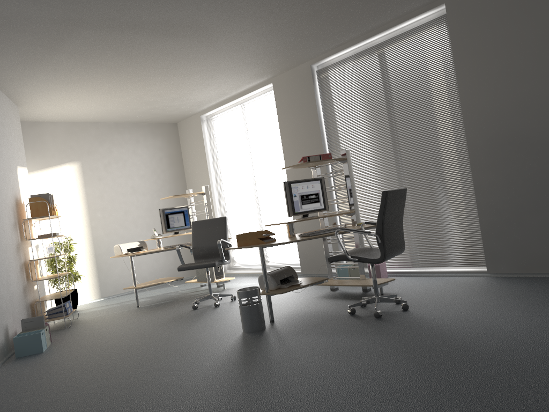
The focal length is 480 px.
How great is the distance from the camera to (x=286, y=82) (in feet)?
22.7

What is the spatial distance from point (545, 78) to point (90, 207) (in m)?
6.72

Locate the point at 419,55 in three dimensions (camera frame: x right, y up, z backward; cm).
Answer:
(165, 171, -540)

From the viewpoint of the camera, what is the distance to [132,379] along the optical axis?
3339mm

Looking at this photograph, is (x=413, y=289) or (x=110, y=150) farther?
(x=110, y=150)

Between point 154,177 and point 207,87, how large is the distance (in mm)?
2440

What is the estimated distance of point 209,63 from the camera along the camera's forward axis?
6006 millimetres

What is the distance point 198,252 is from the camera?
609cm

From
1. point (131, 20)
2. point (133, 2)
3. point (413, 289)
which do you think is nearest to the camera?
point (133, 2)

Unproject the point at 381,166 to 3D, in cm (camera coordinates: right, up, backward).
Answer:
(134, 49, -595)

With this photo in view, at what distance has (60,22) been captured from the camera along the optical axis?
4293mm

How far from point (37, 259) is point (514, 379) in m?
5.19

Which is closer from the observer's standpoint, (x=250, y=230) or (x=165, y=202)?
(x=250, y=230)

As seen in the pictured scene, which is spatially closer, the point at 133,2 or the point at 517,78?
the point at 133,2

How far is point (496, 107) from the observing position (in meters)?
4.78

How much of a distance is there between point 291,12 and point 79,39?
214 cm

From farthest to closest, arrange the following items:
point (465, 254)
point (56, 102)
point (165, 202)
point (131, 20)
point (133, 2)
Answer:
point (165, 202)
point (56, 102)
point (465, 254)
point (131, 20)
point (133, 2)

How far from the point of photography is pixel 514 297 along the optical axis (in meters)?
3.98

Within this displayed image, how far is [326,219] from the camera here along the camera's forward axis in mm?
5527

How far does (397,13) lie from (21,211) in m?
5.09

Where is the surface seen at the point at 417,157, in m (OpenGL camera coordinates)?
(1.67, 0.56, -5.56)

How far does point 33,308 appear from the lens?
5851mm

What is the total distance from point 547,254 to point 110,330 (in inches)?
179
